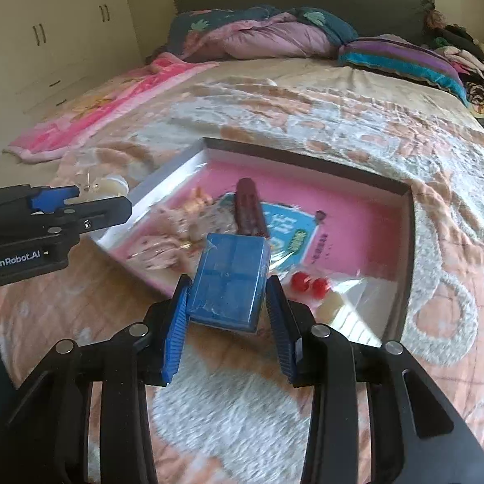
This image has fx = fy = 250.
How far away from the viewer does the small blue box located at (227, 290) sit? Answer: 10.3 cm
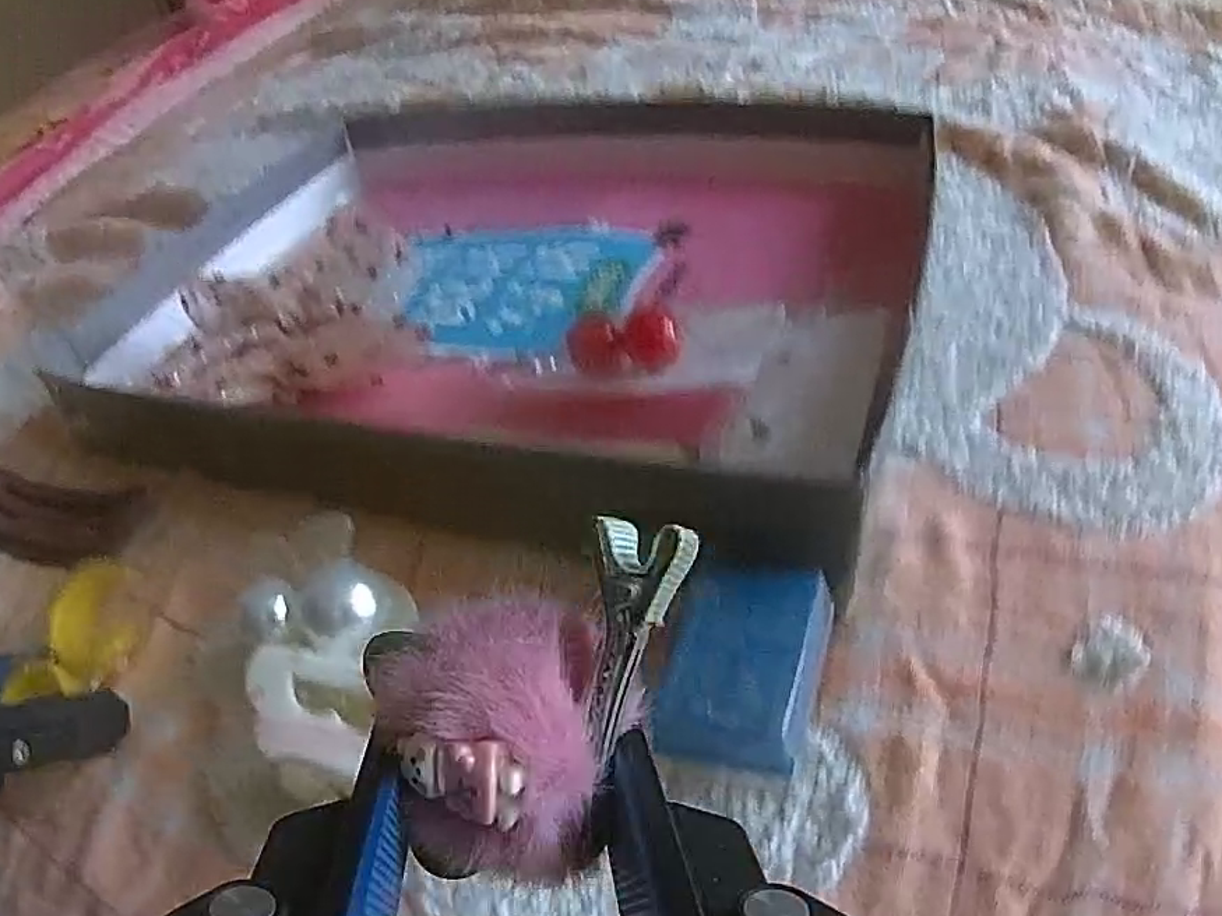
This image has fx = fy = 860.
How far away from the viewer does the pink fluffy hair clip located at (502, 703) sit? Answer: 9.9 cm
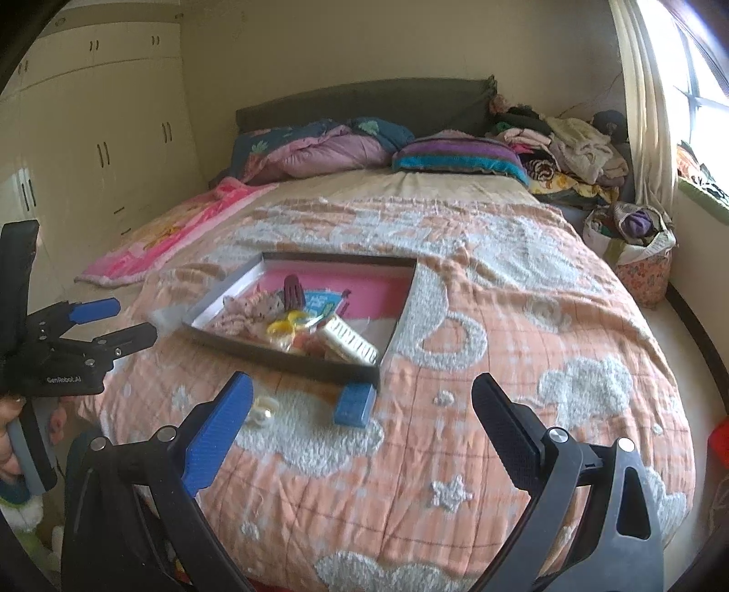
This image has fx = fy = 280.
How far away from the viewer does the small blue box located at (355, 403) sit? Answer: 24.7 cm
